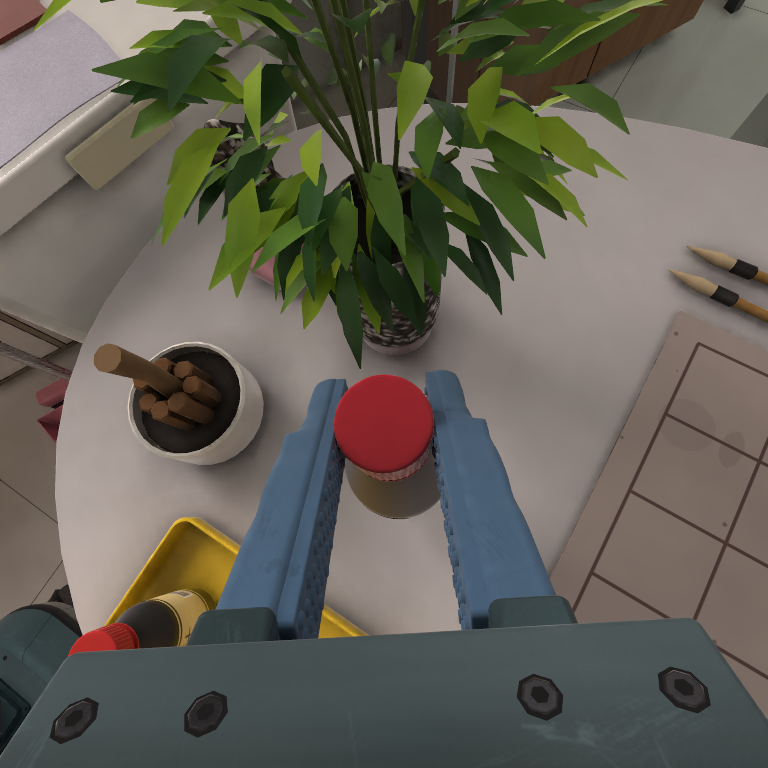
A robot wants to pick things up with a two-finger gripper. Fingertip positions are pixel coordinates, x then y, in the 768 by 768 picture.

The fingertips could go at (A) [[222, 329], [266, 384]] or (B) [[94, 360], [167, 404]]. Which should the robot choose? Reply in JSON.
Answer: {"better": "B", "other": "misses"}

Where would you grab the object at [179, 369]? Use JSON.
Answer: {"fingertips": [[121, 400], [156, 346]]}

